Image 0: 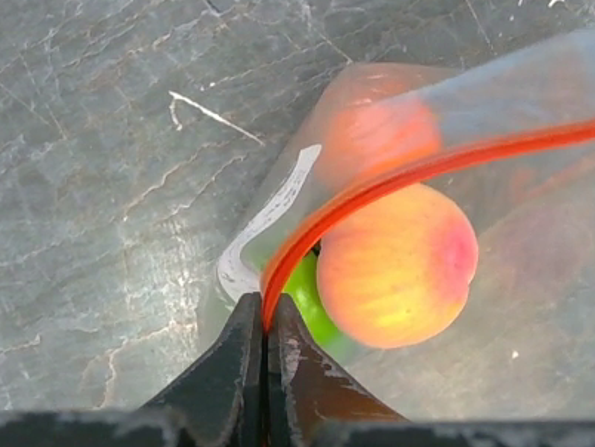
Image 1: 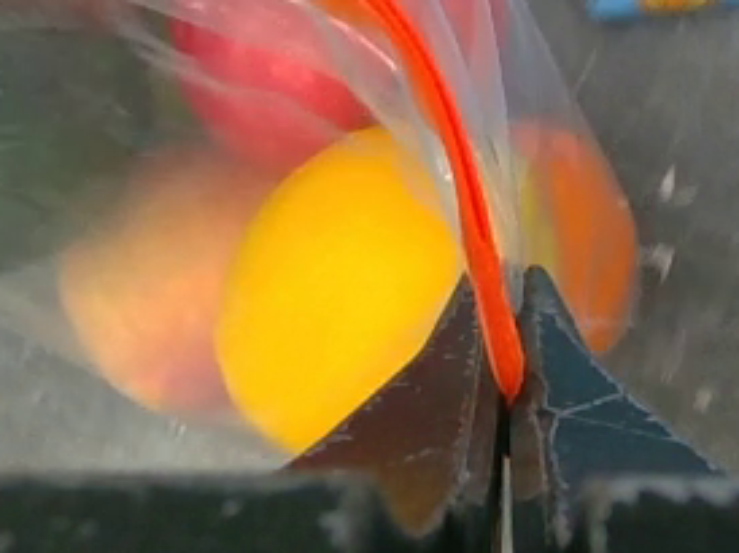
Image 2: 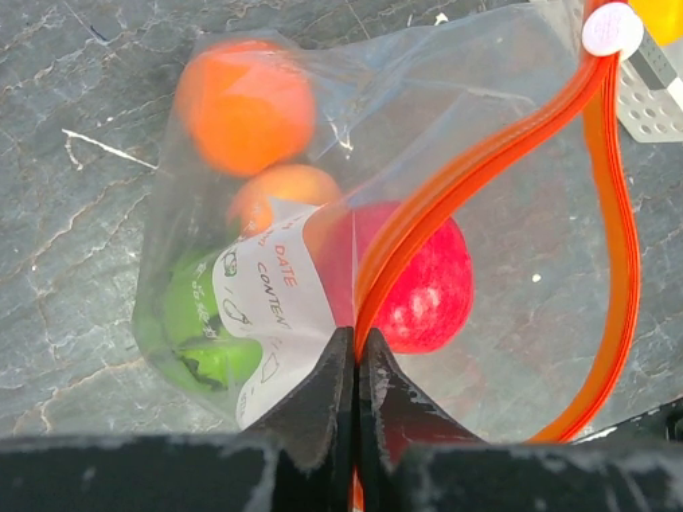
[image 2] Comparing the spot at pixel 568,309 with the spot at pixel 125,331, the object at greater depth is the spot at pixel 568,309.
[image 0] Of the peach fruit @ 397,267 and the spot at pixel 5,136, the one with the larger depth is the spot at pixel 5,136.
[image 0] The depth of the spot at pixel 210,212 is 37.5 centimetres.
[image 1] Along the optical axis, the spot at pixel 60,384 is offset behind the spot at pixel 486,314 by 24.9 centimetres.
